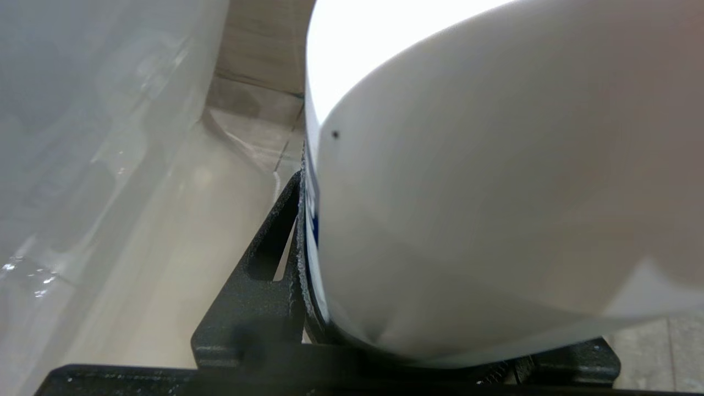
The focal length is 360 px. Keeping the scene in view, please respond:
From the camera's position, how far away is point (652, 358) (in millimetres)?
407

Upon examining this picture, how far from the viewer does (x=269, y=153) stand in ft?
1.769

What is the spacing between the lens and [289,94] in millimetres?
580

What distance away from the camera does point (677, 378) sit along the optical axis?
39.9 cm

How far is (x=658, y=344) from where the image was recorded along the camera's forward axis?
1.358 feet

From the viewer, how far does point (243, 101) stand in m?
0.563

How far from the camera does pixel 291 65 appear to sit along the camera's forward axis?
529mm

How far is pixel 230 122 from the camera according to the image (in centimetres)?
54.3

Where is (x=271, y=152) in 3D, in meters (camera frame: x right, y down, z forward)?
(-0.127, -0.067, 0.541)

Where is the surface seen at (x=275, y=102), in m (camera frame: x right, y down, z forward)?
(-0.129, -0.152, 0.575)

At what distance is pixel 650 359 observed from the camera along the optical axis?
40.6 centimetres
